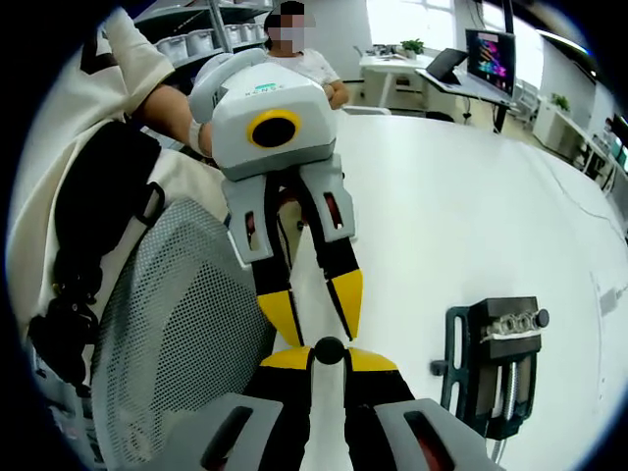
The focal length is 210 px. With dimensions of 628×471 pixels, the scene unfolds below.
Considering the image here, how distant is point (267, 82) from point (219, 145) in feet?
0.133

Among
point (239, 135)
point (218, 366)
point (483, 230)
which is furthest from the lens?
point (483, 230)

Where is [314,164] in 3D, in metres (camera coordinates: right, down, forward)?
(-0.007, -0.059, 0.135)

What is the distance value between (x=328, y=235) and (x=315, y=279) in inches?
4.74

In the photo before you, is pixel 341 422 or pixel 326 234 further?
pixel 341 422

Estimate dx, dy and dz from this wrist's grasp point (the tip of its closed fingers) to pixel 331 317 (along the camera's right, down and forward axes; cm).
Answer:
(0.2, 1.0, 9.0)

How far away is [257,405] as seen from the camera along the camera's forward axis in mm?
51

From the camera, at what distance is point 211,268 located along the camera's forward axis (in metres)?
0.190

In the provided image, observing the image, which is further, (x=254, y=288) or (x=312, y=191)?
(x=254, y=288)

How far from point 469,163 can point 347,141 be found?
26.1 cm

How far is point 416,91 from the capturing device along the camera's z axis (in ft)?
8.222

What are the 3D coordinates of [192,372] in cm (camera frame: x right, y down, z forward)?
(-13.9, 12.9, 15.9)

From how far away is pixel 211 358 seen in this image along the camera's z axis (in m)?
0.178

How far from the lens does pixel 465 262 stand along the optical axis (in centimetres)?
22.0

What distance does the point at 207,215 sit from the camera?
6.98 inches

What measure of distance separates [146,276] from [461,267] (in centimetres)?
33.8

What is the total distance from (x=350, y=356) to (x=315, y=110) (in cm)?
12.4

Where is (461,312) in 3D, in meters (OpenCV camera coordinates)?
(0.149, 0.068, 0.185)

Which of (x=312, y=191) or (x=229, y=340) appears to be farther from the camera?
(x=229, y=340)

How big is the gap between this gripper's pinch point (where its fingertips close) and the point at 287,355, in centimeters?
4.2

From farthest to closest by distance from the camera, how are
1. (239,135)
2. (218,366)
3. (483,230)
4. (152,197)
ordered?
(483,230) > (218,366) > (152,197) > (239,135)

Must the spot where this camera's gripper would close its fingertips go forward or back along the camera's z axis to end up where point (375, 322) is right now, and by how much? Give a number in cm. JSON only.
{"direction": "forward", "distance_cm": 8.0}

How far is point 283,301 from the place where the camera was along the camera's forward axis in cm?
12.6

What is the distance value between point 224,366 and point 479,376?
26.7 centimetres

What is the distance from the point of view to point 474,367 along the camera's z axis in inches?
5.61

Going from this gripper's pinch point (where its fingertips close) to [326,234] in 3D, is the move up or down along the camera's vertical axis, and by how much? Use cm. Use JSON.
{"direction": "up", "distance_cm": 7.2}

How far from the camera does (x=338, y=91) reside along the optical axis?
2.459 ft
